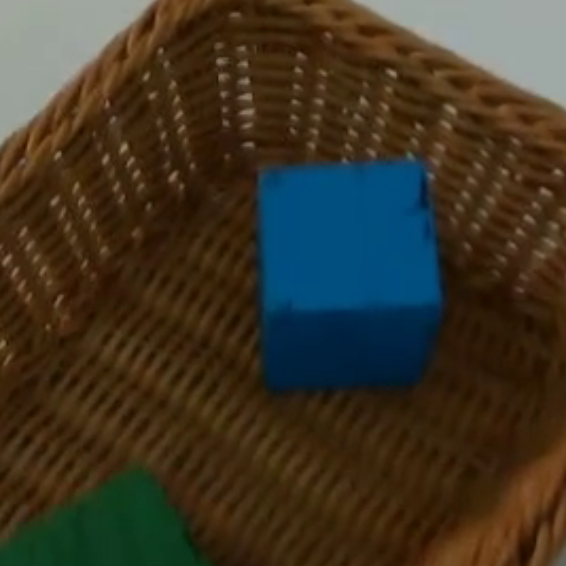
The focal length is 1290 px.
If I'm looking through this camera, how far away is the blue cube (mm)? A rough figure will do.
Answer:
362 millimetres.
the blue cube how wide
Use mm. A rough figure will do.
Answer:
49 millimetres.
